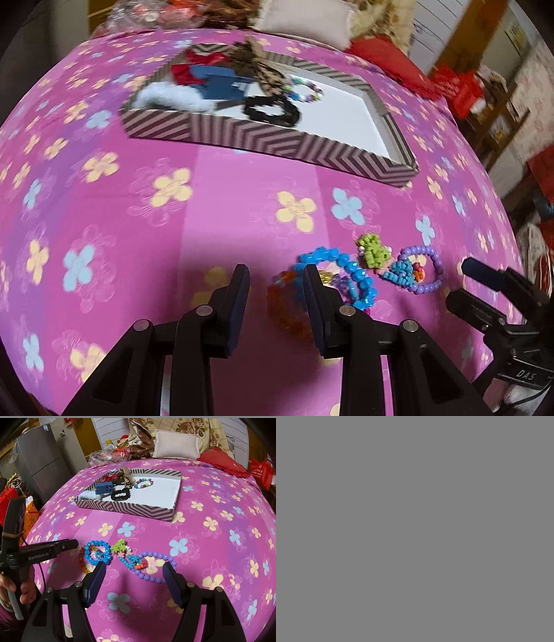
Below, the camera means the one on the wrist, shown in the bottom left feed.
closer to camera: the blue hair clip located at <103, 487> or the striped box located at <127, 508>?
The nearer one is the striped box.
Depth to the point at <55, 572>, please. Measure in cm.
Looks like 19.9 cm.
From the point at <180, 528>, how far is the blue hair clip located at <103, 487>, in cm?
~26.3 cm
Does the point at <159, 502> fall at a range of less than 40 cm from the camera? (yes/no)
Yes
